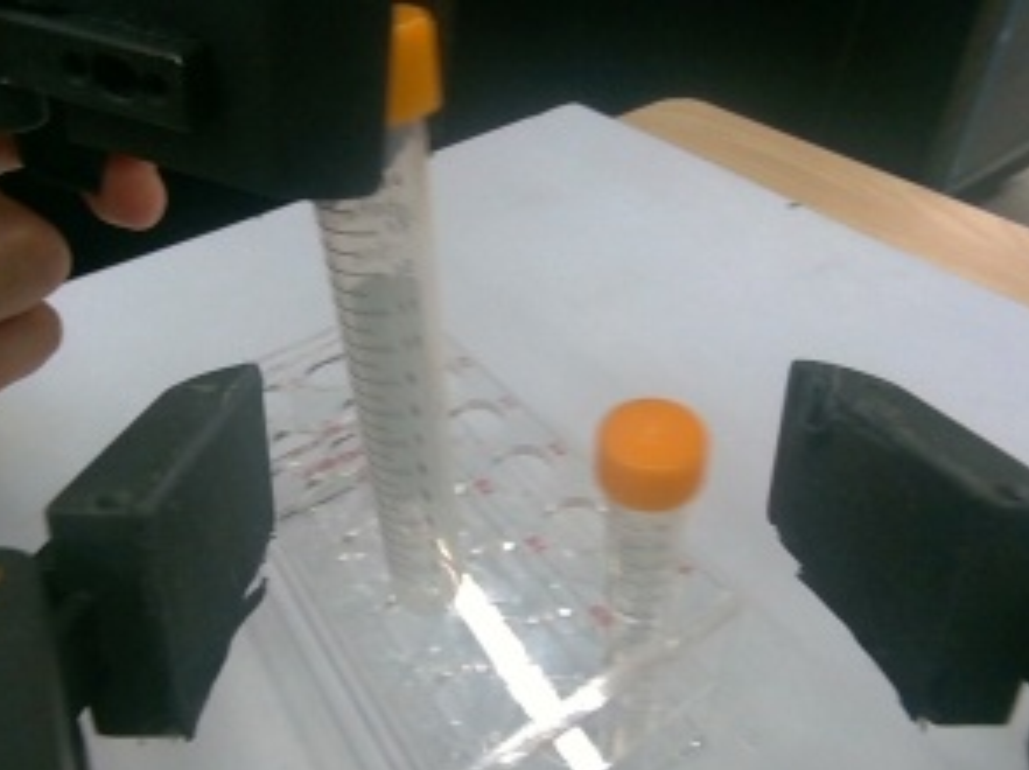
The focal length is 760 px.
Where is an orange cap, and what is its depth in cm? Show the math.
Location: (652, 432)
Edges: (596, 455), (705, 455)
Apparent size = 705 - 596 = 109 px
Physical size ~ 2.0 cm
Depth = focal length * physical size / apparent size = 760 * 2.0 / 109 = 13.9 cm
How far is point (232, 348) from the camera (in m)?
0.38
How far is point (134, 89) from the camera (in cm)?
8.4
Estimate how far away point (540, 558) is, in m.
0.19
